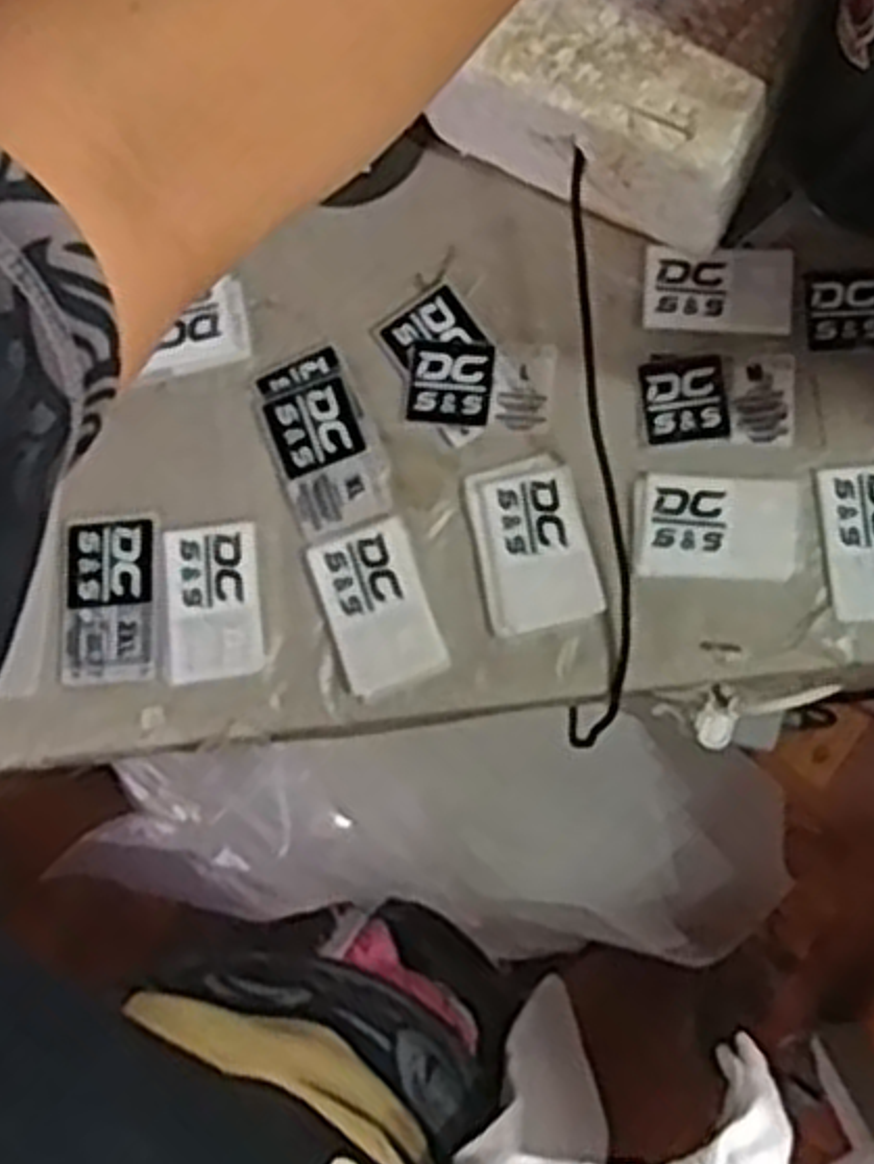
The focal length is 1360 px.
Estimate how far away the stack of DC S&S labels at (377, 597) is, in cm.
57.5
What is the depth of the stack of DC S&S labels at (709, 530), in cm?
57.7
